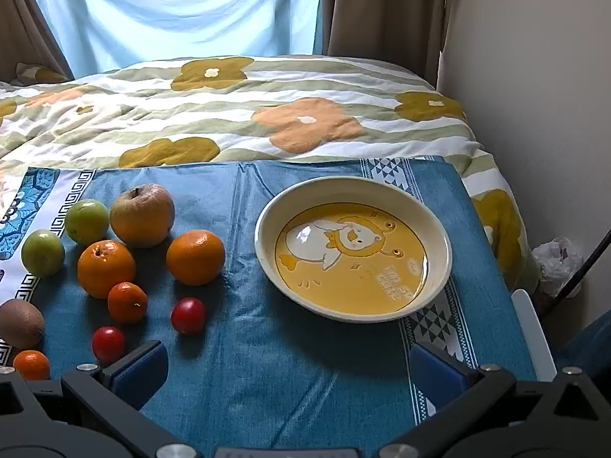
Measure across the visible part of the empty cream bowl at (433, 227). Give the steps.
Physical size ≈ 20.0 cm
Opposite edges: (255, 232), (451, 268)
Size in the image = √((451 − 255)² + (268 − 232)²) = 199 px
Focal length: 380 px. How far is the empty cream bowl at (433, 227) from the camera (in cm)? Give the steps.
Depth = focal length × physical size / size in the image = 380 × 20.0 / 199 = 38.2 cm
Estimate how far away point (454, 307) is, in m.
0.358
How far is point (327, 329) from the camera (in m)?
0.342
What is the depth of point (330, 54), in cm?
146.3
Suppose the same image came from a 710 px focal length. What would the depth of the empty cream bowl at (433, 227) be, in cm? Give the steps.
Depth = focal length × physical size / size in the image = 710 × 20.0 / 199 = 71.4 cm
